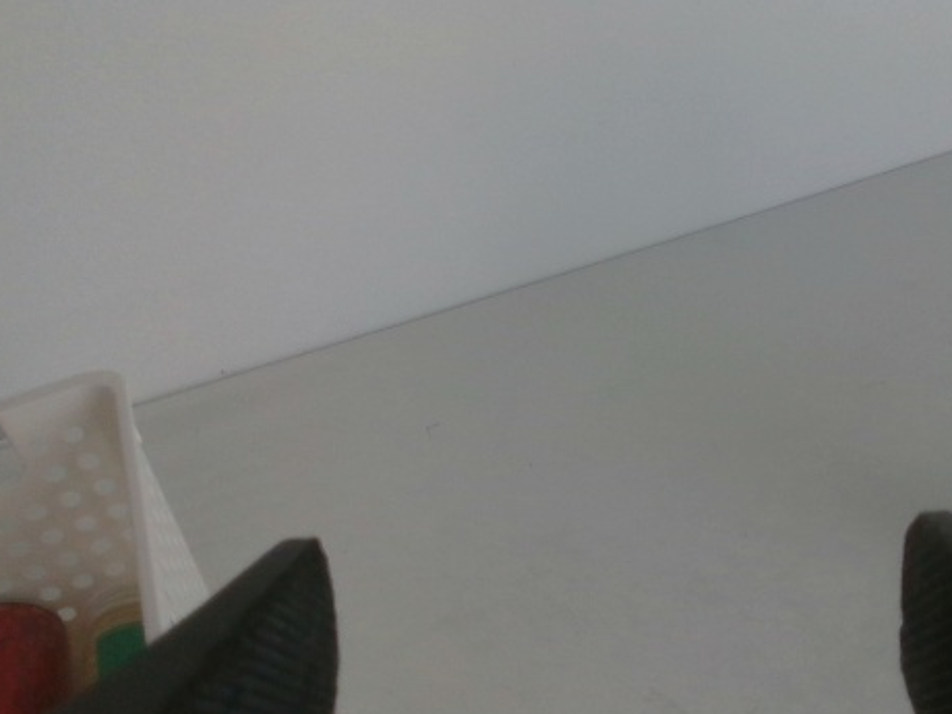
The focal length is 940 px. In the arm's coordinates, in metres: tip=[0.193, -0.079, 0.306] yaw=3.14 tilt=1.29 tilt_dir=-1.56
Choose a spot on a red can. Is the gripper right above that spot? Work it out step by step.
Red can: at (3, 644)
Spot straight below the gripper: below the picture
Gap right in the picture ≈ -0.285 m
Gap up in the picture ≈ 0.181 m
Picture right, in the arm's axes = (cos(yaw), sin(yaw)) = (cos(3.14), sin(3.14)) = (-1.000, 0.002)
Picture up, in the arm's axes = (-sin(yaw), cos(yaw)) = (-0.002, -1.000)
Move = gap right * picture right + gap up * picture up = -0.285 * (-1.000, 0.002) + 0.181 * (-0.002, -1.000) = (0.285, -0.182) m
New position = tip + move = (0.193, -0.079) + (0.285, -0.182) = (0.478, -0.261) m
Distance to move = sqrt(0.285^2 + (-0.182)^2) = 0.338 m
Lined up (within 0.02 m)? 0.338 >= 0.02, so no
